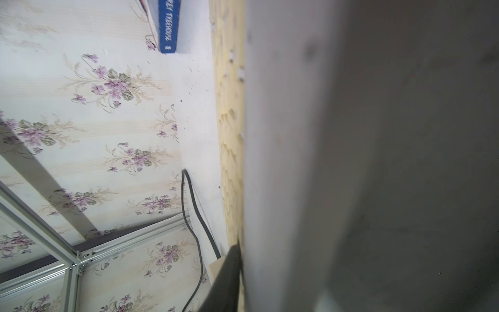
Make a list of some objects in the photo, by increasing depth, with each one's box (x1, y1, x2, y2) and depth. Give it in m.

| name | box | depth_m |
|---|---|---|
| blue book | [142, 0, 180, 53] | 0.212 |
| aluminum profile frame | [0, 213, 185, 312] | 0.570 |

